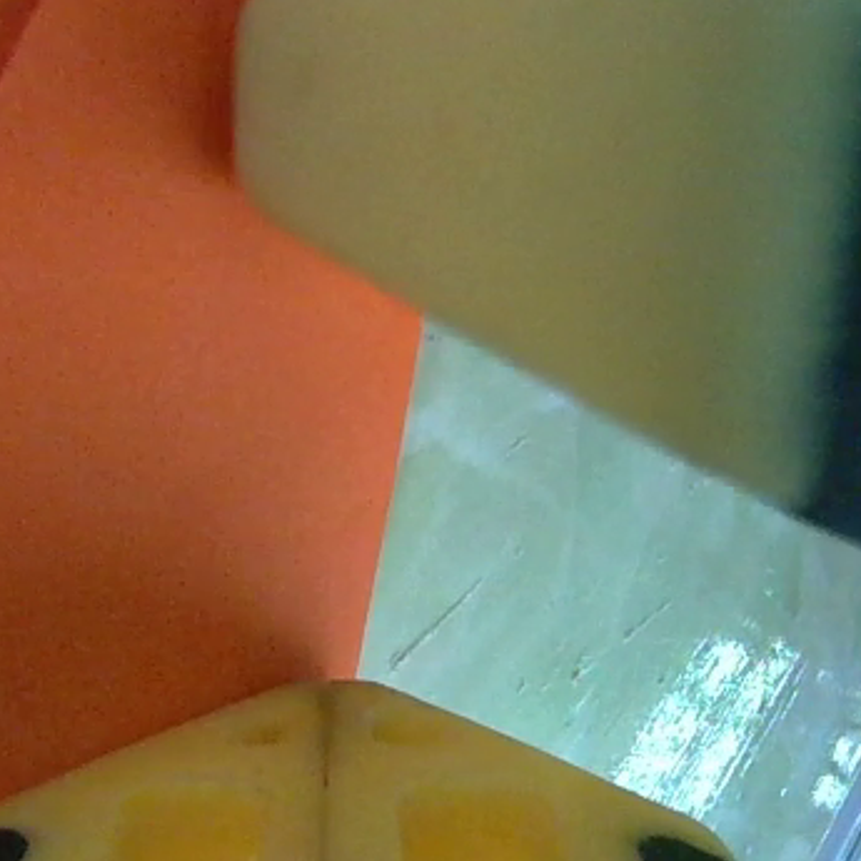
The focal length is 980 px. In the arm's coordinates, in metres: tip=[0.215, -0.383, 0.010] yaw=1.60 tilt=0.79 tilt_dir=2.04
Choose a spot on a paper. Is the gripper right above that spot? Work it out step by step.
Paper: at (143, 395)
Going straight down, the gripper lands at: (325, 672)
Error right in the picture ≈ -0.022 m
Error up in the picture ≈ 0.032 m
Picture right, in the arm's axes = (cos(yaw), sin(yaw)) = (cos(1.60), sin(1.60)) = (-0.029, 1.000)
Picture up, in the arm's axes = (-sin(yaw), cos(yaw)) = (-1.000, -0.029)
Move = error right × picture right + error up × picture up = -0.022 × (-0.029, 1.000) + 0.032 × (-1.000, -0.029) = (-0.031, -0.023) m
Goal = tip + move = (0.215, -0.383) + (-0.031, -0.023) = (0.184, -0.406) m
Distance to move = √((-0.031)² + (-0.023)²) = 0.039 m
Lined up (within 0.02 m)? 0.039 ≥ 0.02, so no
